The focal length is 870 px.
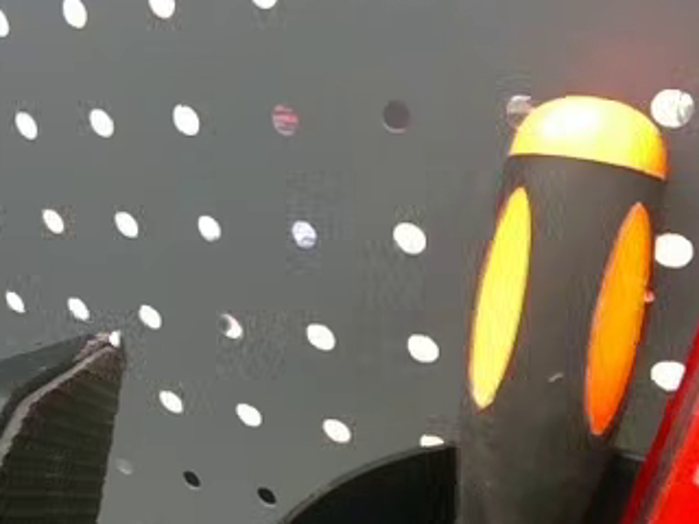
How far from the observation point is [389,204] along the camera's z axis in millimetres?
167

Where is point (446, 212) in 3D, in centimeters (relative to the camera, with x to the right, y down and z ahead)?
(1.8, -0.9, 16.2)

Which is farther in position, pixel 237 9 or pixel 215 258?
pixel 215 258

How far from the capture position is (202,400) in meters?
0.212

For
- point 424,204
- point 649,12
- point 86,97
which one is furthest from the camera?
point 86,97

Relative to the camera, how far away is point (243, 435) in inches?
8.27

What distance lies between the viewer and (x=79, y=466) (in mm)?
86

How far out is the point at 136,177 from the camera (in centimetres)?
19.3

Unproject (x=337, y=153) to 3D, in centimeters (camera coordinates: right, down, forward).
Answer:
(-0.2, -2.1, 16.7)

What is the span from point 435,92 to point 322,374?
0.232 feet

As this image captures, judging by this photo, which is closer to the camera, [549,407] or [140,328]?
[549,407]

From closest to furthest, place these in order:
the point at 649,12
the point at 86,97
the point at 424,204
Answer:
the point at 649,12 → the point at 424,204 → the point at 86,97

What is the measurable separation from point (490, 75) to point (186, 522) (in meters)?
0.150

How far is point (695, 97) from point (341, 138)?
0.064 metres

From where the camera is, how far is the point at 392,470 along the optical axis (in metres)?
0.146

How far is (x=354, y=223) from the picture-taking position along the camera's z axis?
0.172 metres

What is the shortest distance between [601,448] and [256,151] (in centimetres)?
8.8

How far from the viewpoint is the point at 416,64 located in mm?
152

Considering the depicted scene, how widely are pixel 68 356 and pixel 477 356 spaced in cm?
7.3

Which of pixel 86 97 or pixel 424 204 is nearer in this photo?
pixel 424 204

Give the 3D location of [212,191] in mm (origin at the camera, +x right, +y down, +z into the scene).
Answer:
(-29, -15, 185)

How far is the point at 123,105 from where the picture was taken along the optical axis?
0.186 meters

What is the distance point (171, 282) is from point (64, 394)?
0.120 m
